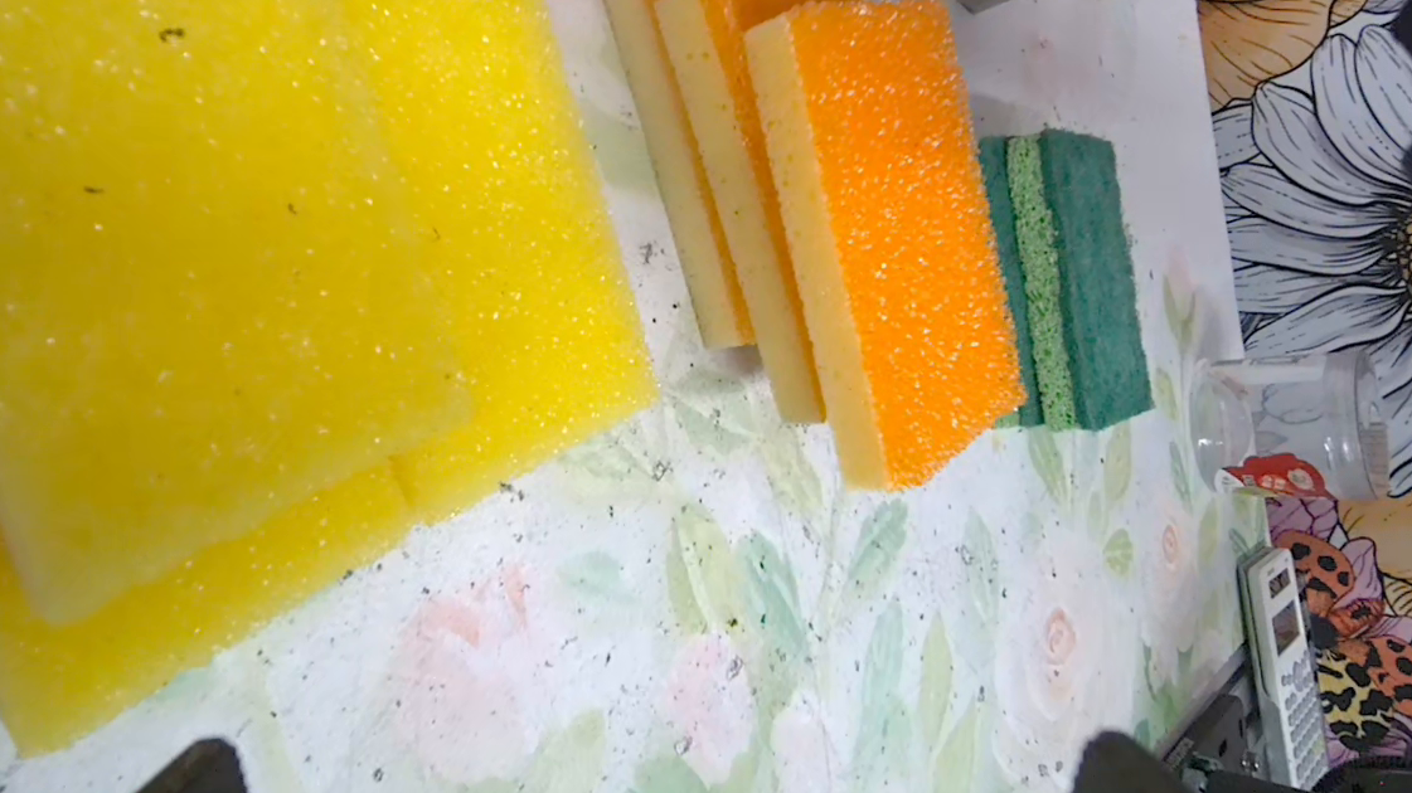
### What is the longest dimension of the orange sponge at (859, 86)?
0.114m.

